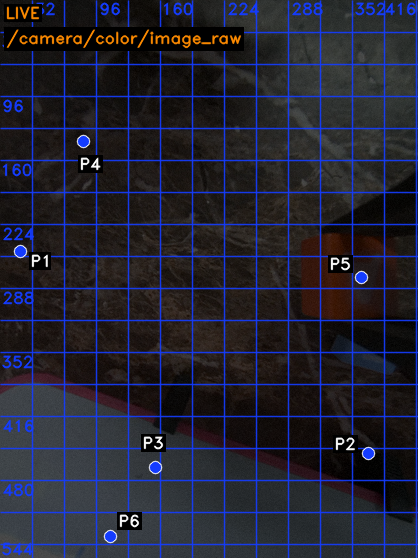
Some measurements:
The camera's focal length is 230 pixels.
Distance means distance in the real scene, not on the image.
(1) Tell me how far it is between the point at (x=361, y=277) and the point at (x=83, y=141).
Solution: About 0.155 meters apart.
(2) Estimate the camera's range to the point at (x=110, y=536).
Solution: Roughly 0.114 meters from the viewpoint.
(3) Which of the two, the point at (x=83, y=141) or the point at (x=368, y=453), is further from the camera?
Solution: The point at (x=368, y=453) is deeper.
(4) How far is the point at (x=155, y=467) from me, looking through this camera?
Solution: Close to 0.134 meters.
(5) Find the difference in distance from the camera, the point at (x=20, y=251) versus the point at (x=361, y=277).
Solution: Around 0.070 meters, I think.
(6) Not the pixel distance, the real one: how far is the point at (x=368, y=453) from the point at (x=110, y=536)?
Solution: It's about 0.161 meters.
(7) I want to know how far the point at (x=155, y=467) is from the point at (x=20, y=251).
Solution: roughly 0.156 meters
